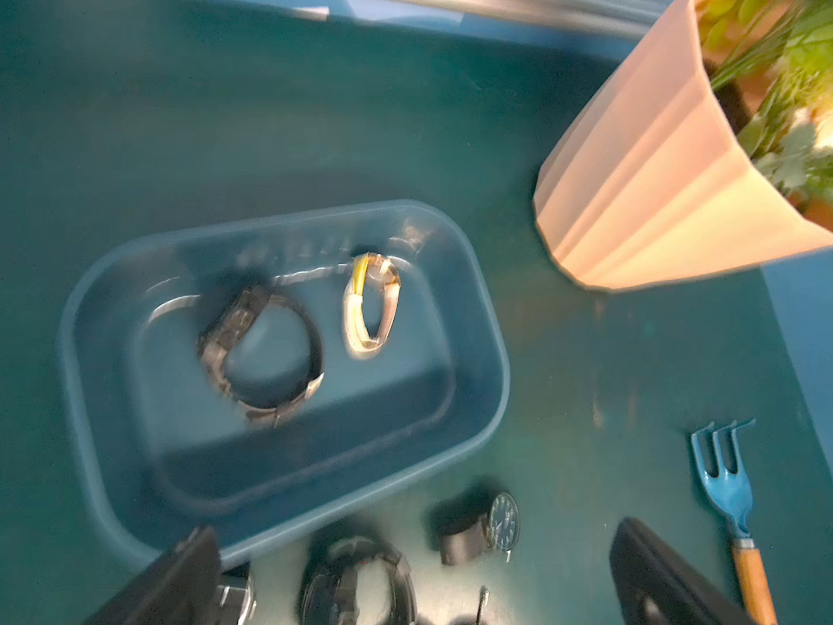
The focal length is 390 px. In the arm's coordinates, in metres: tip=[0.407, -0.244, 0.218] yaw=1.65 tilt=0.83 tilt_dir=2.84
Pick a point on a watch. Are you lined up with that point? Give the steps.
Watch: pixel (489, 533)
Going straight down, the gripper lands at: (307, 452)
Gap right in the image ≈ 0.131 m
Gap up in the image ≈ -0.055 m
Image right, in the arm's axes = (cos(yaw), sin(yaw)) = (cos(1.65), sin(1.65)) = (-0.079, 0.997)
Image up, in the arm's axes = (-sin(yaw), cos(yaw)) = (-0.997, -0.079)
Move = gap right × image right + gap up × image up = 0.131 × (-0.079, 0.997) + (-0.055) × (-0.997, -0.079) = (0.044, 0.135) m
Target = tip + move = (0.407, -0.244) + (0.044, 0.135) = (0.451, -0.109) m
Length of the move = √(0.044² + 0.135²) = 0.142 m
Lined up (within 0.02 m)? 0.142 ≥ 0.02, so no
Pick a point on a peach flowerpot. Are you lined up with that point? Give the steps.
Peach flowerpot: pixel (657, 206)
Going straight down, the gripper lands at: (307, 452)
Gap right in the image ≈ 0.207 m
Gap up in the image ≈ 0.152 m
Image right, in the arm's axes = (cos(yaw), sin(yaw)) = (cos(1.65), sin(1.65)) = (-0.079, 0.997)
Image up, in the arm's axes = (-sin(yaw), cos(yaw)) = (-0.997, -0.079)
Move = gap right × image right + gap up × image up = 0.207 × (-0.079, 0.997) + 0.152 × (-0.997, -0.079) = (-0.168, 0.194) m
Target = tip + move = (0.407, -0.244) + (-0.168, 0.194) = (0.239, -0.050) m
Length of the move = √((-0.168)² + 0.194²) = 0.257 m
Lined up (within 0.02 m)? 0.257 ≥ 0.02, so no
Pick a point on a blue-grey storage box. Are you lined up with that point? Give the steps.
Blue-grey storage box: pixel (177, 464)
Going straight down, the gripper lands at: (307, 452)
Gap right in the image ≈ -0.079 m
Gap up in the image ≈ -0.004 m
Image right, in the arm's axes = (cos(yaw), sin(yaw)) = (cos(1.65), sin(1.65)) = (-0.079, 0.997)
Image up, in the arm's axes = (-sin(yaw), cos(yaw)) = (-0.997, -0.079)
Move = gap right × image right + gap up × image up = -0.079 × (-0.079, 0.997) + (-0.004) × (-0.997, -0.079) = (0.010, -0.078) m
Target = tip + move = (0.407, -0.244) + (0.010, -0.078) = (0.417, -0.322) m
Length of the move = √(0.010² + (-0.078)²) = 0.079 m
Lined up (within 0.02 m)? 0.079 ≥ 0.02, so no
